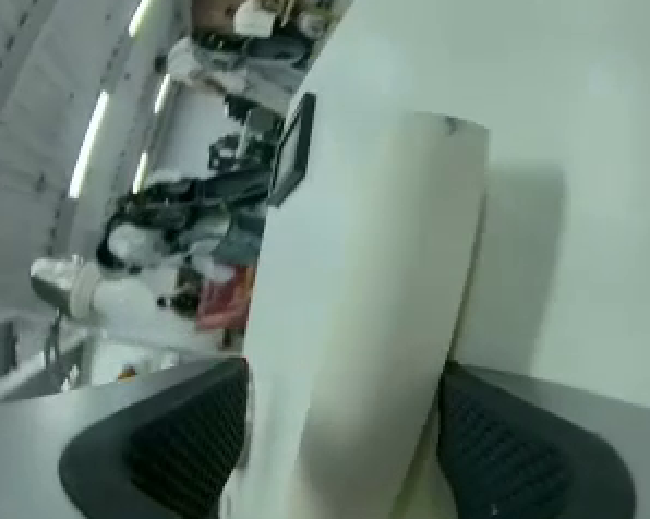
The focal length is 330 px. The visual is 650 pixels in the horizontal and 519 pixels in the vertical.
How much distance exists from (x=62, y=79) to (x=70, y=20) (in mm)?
613

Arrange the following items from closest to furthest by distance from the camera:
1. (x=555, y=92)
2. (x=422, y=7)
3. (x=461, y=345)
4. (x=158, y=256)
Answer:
(x=555, y=92) < (x=461, y=345) < (x=422, y=7) < (x=158, y=256)

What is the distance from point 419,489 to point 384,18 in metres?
0.27

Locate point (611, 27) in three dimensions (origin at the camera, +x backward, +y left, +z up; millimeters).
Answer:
(-54, -75, 57)

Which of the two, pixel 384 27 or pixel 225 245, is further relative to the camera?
pixel 225 245

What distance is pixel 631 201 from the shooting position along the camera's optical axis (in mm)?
55

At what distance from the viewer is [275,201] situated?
454 millimetres

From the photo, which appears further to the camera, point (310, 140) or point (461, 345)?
point (310, 140)

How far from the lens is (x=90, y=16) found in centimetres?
259.4

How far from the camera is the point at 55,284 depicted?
0.876 feet

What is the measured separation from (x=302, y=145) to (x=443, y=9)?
230 mm

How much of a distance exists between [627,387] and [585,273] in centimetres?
2.7

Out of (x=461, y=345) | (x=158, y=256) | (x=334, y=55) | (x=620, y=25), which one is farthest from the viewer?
(x=158, y=256)

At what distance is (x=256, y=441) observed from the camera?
14.38 inches

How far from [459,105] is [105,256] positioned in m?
1.82

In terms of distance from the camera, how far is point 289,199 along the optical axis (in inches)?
15.79

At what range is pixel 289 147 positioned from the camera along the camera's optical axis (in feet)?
1.34

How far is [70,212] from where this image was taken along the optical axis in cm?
351.1

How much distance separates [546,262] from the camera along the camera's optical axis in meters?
0.08

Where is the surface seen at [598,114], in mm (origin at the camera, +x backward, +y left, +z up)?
(-62, -69, 34)

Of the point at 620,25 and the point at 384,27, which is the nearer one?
the point at 620,25

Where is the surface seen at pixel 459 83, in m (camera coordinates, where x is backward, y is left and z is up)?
(-0.118, -0.056, 0.072)
